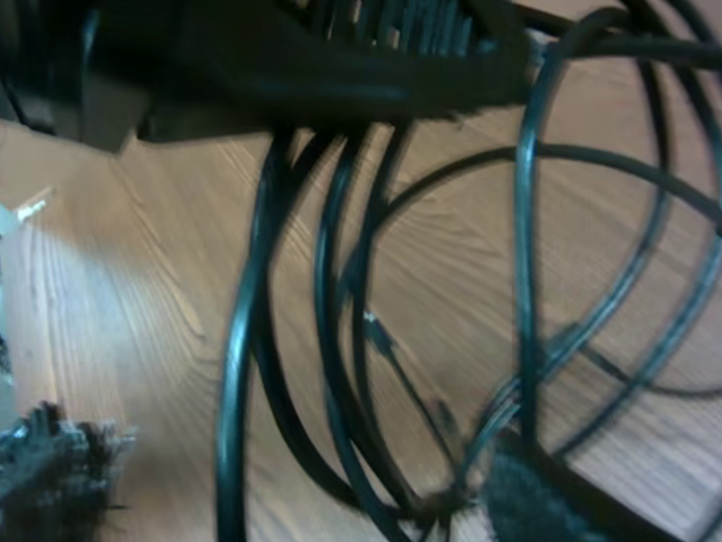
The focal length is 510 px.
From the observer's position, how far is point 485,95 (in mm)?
101

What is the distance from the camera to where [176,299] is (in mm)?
599

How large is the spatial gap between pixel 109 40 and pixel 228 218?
597 millimetres

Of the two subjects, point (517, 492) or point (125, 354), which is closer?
point (517, 492)

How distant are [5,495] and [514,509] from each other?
0.076 meters

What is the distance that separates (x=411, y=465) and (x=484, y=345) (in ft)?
0.384

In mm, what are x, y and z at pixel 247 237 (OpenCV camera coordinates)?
(-139, -40, 611)

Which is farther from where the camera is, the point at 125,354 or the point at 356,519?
the point at 125,354

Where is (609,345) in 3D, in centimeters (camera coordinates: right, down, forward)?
(19.1, 5.8, 42.0)

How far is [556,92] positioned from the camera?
1.835 feet

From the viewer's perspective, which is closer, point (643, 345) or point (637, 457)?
point (637, 457)

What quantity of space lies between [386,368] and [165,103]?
1.374ft

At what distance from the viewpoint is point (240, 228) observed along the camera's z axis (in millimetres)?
621

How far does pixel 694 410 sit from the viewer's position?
38.1 cm

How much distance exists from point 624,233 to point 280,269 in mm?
333

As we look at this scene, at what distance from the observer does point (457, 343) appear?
0.459 meters

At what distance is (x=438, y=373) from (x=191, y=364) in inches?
10.48

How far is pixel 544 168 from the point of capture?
20.47 inches

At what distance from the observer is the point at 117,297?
2.086 feet

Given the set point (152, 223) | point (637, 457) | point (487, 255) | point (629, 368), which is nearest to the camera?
point (637, 457)

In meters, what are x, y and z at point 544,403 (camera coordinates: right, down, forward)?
(0.140, 0.102, 0.413)

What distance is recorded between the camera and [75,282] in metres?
0.683

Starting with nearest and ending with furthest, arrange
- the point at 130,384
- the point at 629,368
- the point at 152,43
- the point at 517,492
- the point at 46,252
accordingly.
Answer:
the point at 152,43, the point at 517,492, the point at 629,368, the point at 130,384, the point at 46,252
